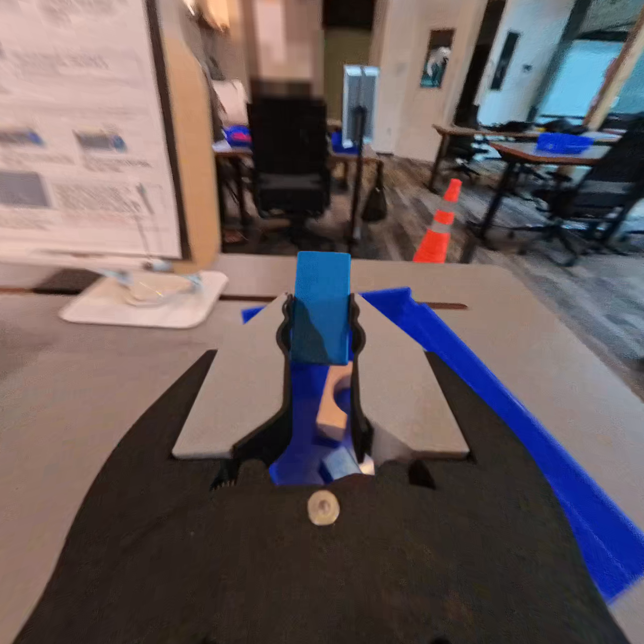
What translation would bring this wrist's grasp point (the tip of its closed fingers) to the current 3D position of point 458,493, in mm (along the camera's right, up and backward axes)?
(28, -50, 97)

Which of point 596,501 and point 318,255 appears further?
point 596,501

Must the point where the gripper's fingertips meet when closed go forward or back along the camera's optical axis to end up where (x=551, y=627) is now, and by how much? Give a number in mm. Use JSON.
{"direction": "back", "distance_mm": 115}

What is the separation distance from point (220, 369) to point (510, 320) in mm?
528

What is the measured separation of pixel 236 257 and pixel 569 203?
2670mm

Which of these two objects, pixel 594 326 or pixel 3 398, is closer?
pixel 3 398

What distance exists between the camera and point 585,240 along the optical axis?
2425 mm

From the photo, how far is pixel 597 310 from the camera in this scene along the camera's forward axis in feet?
5.898

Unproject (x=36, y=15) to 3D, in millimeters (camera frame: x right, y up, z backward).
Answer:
(-260, 279, -246)

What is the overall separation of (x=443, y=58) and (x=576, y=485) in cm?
695.7

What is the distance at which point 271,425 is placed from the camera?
0.069 meters

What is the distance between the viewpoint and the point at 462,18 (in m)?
4.476

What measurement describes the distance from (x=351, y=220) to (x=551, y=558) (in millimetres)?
2464

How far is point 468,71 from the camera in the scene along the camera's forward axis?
16.000 feet

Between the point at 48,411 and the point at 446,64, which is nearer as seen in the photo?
the point at 48,411

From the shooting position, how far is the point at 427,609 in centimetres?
3.9

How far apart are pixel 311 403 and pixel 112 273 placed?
421mm

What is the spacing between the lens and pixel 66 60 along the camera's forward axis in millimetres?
257

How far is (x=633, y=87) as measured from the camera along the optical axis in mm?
4050

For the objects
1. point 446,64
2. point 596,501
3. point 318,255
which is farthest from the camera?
point 446,64

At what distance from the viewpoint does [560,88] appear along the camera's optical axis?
4.771 m

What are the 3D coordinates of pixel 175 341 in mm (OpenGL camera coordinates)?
(-216, -28, -399)

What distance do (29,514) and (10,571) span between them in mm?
39

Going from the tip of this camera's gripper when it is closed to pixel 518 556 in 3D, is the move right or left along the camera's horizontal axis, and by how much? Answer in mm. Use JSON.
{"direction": "right", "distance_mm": 32}

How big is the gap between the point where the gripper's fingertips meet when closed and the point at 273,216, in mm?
1936

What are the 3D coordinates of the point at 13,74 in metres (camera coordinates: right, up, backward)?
(-0.301, 0.241, -0.263)

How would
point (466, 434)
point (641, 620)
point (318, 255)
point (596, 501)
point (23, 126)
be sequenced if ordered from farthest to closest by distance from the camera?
point (23, 126), point (641, 620), point (596, 501), point (318, 255), point (466, 434)
